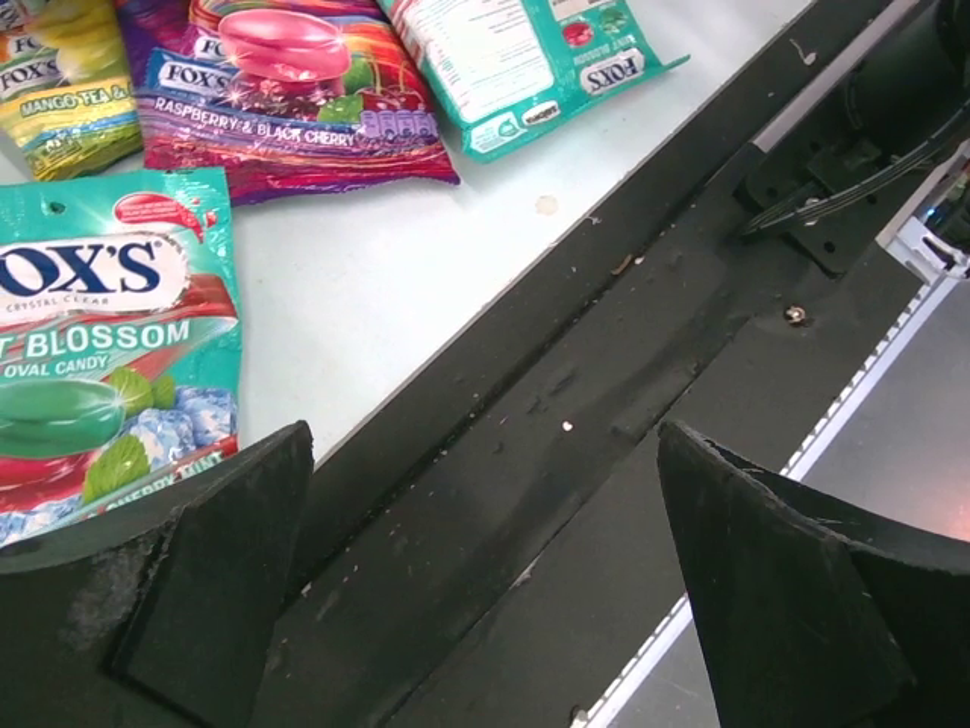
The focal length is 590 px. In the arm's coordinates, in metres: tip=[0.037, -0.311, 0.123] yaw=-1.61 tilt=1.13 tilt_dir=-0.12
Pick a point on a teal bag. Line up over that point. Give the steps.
Teal bag: pixel (513, 67)
Spot straight below the gripper: (446, 472)
Gap right in the image ≈ 0.027 m
Gap up in the image ≈ 0.183 m
Image right, in the arm's axes = (cos(yaw), sin(yaw)) = (cos(-1.61), sin(-1.61)) = (-0.039, -0.999)
Image up, in the arm's axes = (-sin(yaw), cos(yaw)) = (0.999, -0.039)
Move = gap right · image right + gap up · image up = 0.027 · (-0.039, -0.999) + 0.183 · (0.999, -0.039) = (0.182, -0.034) m
New position = tip + move = (0.037, -0.311) + (0.182, -0.034) = (0.219, -0.345) m
Length of the move = √(0.182² + (-0.034)²) = 0.185 m
Lined up before the move (within 0.02 m)? 0.185 ≥ 0.02, so no
